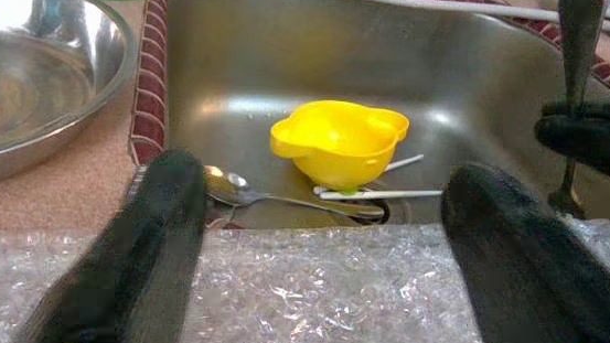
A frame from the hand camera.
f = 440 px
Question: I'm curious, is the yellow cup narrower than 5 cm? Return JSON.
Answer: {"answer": false}

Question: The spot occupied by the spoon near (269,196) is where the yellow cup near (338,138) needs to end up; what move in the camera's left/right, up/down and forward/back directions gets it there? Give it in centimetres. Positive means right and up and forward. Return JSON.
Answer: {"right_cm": -6.7, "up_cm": -5.6, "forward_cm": -4.3}

